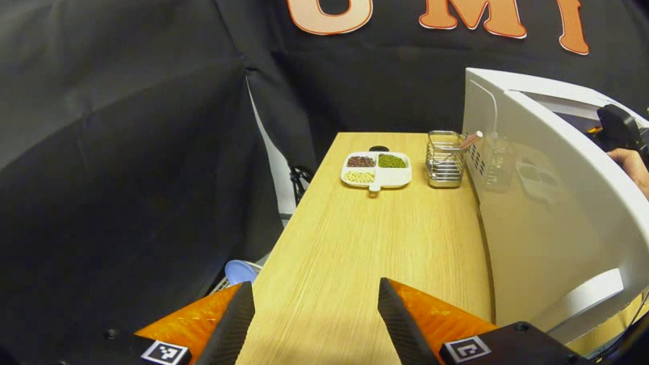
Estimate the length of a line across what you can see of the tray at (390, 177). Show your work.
Real span ≈ 16.8 cm
Edges: (341, 171), (412, 173)
Apparent span = √((412 − 341)² + (173 − 171)²) = 71 px
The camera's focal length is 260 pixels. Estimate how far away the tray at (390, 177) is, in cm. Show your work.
Distance = focal length × real span / apparent span = 260 × 16.8 / 71 = 61.5 cm
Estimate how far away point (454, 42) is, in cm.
61.4
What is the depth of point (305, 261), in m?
0.392
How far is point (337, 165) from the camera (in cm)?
66.7
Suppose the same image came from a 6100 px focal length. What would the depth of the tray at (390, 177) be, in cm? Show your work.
Distance = focal length × real span / apparent span = 6100 × 16.8 / 71 = 1443.4 cm
